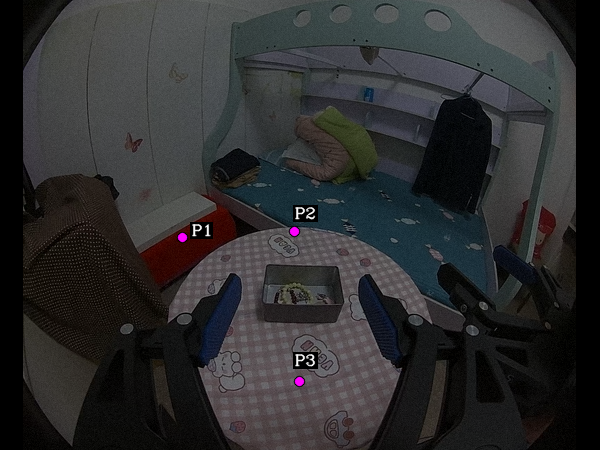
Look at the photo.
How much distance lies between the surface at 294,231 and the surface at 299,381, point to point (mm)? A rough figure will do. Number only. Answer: 406
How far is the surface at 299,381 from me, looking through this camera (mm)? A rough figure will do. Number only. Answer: 282
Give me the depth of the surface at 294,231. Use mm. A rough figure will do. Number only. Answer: 611
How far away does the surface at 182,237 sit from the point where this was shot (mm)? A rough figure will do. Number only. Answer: 1116
